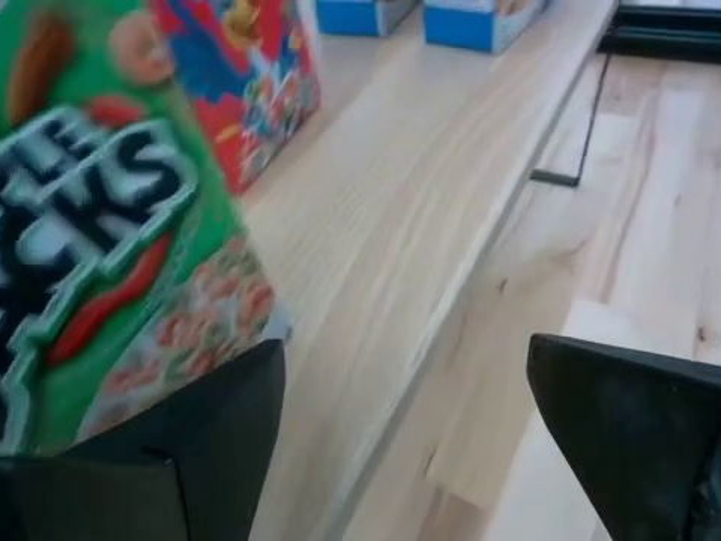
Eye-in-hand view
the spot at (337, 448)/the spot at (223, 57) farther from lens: the spot at (223, 57)
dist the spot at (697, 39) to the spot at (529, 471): 46 cm
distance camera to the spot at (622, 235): 35 cm
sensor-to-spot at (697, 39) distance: 47 cm
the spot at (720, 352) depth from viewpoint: 28 cm
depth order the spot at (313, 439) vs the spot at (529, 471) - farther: the spot at (529, 471)
